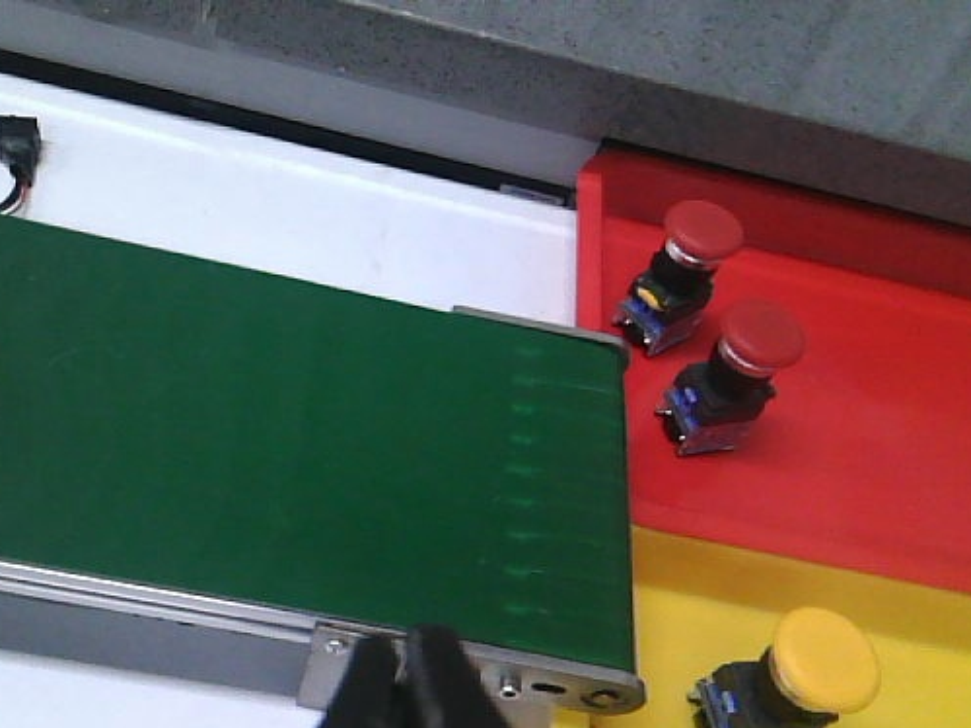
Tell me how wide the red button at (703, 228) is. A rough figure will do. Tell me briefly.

It's about 4 centimeters across.

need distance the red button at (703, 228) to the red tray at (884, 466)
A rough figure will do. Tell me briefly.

Close to 15 centimeters.

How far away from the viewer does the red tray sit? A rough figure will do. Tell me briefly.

Looks like 48 centimeters.

